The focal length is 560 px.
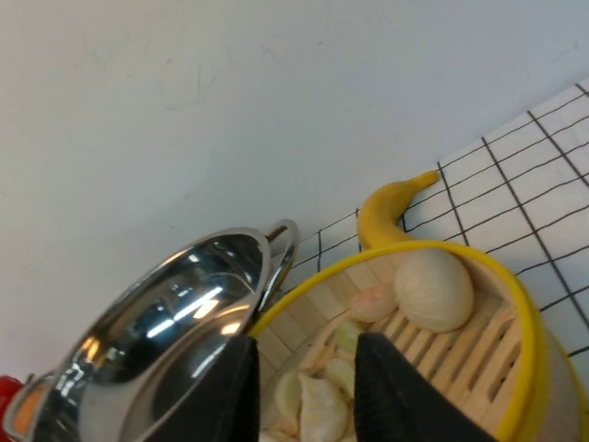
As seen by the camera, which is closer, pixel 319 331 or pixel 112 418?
pixel 319 331

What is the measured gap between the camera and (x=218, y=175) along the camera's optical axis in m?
0.601

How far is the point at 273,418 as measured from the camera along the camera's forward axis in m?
0.377

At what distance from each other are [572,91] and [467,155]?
108 millimetres

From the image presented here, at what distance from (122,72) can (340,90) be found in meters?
0.216

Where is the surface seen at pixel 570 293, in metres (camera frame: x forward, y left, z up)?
(0.344, -0.169, -0.044)

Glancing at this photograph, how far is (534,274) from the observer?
373 mm

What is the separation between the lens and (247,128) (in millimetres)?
574

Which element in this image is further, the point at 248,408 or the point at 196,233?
the point at 196,233

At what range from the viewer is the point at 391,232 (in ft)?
1.491

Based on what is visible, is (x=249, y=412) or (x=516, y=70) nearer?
(x=249, y=412)

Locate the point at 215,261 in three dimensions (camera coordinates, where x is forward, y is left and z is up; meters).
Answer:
(0.578, 0.082, -0.043)

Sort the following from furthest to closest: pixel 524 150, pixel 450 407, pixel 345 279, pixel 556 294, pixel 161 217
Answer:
pixel 161 217 → pixel 524 150 → pixel 345 279 → pixel 556 294 → pixel 450 407

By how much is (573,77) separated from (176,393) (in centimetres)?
48.8

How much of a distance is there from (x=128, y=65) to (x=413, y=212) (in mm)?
311

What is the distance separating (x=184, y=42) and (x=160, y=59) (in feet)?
0.099

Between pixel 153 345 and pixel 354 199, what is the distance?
0.870 ft

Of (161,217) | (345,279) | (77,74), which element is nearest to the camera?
(345,279)

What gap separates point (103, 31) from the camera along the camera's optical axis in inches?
20.98

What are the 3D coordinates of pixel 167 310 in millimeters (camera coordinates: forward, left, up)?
(593, 136, -96)

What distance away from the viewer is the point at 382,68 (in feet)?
1.771

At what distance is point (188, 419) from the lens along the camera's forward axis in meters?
0.082

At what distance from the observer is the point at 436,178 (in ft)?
1.794
